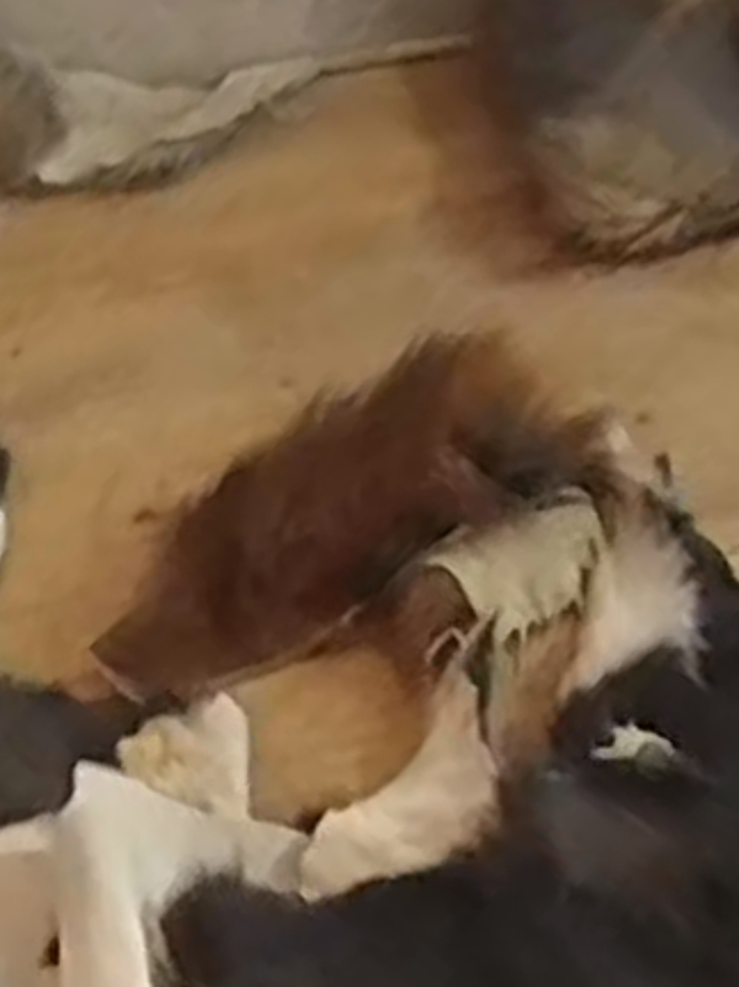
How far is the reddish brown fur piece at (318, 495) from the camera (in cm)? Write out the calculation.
Endpoints: (95, 662), (551, 393)
True size ~ 16.7 cm
Size in pixels = sqrt((551 - 95)**2 + (662 - 393)**2) = 529 px
Focal length ~ 1560 px
Distance = focal length * true size / size in pixels = 1560 * 16.7 / 529 = 49.2 cm
